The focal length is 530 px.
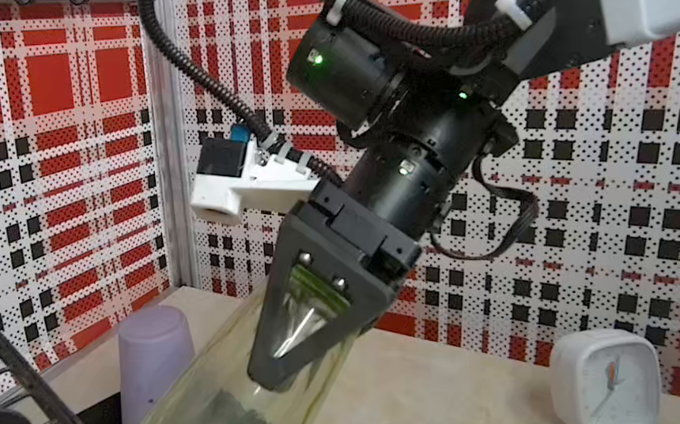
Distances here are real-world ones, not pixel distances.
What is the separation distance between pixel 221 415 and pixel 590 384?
1.340ft

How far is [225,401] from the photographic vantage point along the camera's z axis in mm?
272

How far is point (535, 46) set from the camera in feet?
1.015

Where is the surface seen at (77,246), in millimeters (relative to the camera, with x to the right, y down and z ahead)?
(-383, 48, 721)

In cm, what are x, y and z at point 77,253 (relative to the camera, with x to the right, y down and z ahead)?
(-38.5, 5.8, 72.2)

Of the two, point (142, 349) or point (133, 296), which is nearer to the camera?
point (142, 349)

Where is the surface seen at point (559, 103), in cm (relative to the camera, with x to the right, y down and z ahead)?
(23.8, -11.5, 66.0)

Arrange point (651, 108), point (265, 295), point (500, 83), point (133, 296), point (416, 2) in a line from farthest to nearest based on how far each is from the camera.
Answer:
point (133, 296), point (416, 2), point (651, 108), point (500, 83), point (265, 295)

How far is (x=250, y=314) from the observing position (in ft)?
0.956

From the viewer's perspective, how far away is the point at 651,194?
658 mm

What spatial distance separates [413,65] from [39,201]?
1.810 feet

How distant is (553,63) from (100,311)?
704 mm

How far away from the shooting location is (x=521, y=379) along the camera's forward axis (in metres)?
0.657

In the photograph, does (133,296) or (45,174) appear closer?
(45,174)

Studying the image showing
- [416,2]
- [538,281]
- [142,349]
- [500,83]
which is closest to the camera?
[500,83]

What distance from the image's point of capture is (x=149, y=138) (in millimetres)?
830

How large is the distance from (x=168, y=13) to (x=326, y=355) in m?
0.670

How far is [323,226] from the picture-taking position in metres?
0.281

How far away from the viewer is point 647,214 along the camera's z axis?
0.665 metres

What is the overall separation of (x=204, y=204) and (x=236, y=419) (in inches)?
4.67

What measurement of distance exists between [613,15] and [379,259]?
165 millimetres

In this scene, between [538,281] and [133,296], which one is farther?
[133,296]

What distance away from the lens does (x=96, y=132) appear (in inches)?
28.39
